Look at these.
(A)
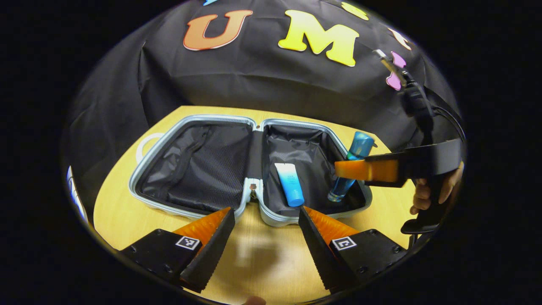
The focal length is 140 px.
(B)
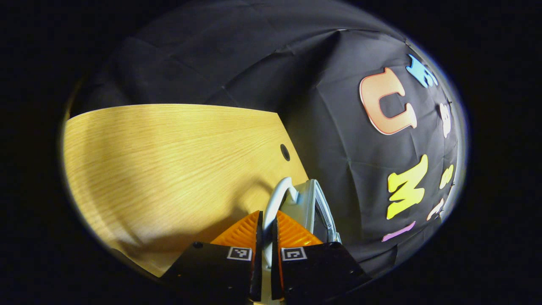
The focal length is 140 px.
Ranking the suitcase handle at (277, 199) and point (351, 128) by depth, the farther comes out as point (351, 128).
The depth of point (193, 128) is 12.4 cm.
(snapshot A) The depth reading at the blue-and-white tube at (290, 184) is 26.0 cm.
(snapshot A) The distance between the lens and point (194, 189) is 18.7 cm.
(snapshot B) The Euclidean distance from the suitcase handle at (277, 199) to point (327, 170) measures 41.2 cm.
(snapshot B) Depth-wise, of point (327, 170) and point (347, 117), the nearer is point (347, 117).
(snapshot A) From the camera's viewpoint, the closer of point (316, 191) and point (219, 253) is point (219, 253).
